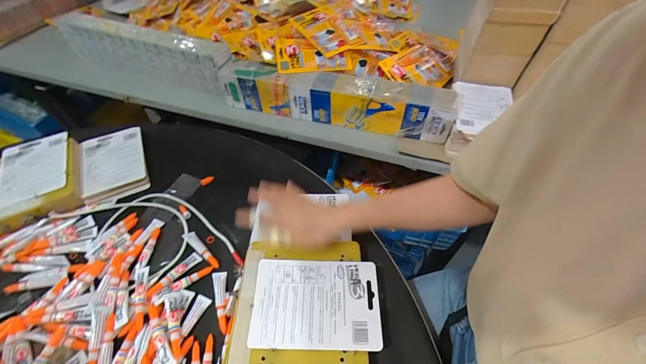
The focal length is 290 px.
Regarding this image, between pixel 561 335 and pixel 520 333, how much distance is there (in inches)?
1.46

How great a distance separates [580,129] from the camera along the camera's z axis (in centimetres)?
20.3

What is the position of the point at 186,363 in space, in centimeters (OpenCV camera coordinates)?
(-17.4, 23.0, 36.6)

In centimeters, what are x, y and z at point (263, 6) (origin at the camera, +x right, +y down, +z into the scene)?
(-20.7, -61.1, 100.9)

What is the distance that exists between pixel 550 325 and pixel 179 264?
0.46 meters

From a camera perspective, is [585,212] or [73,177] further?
[73,177]

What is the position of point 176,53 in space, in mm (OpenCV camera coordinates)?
(-353, -309, 694)

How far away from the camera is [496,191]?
32.1 cm

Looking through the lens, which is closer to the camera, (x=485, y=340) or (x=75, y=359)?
(x=485, y=340)

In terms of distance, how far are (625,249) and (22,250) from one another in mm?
739

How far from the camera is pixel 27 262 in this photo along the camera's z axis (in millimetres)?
465

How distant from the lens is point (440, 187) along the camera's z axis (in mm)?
385

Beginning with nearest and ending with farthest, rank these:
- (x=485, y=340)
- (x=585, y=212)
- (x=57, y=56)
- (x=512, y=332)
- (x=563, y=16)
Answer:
(x=585, y=212), (x=512, y=332), (x=485, y=340), (x=563, y=16), (x=57, y=56)

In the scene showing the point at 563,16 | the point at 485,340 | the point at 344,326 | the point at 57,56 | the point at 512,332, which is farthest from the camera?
the point at 57,56

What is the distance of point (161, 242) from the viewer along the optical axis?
1.602 feet

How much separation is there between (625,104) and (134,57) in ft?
3.17

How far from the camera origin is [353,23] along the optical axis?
73.7 centimetres

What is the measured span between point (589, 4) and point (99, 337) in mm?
922

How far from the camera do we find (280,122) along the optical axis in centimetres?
66.7

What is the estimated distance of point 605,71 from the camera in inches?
7.36

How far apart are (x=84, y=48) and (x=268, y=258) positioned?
887 millimetres

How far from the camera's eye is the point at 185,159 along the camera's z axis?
0.65 meters

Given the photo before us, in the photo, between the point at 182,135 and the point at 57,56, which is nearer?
the point at 182,135
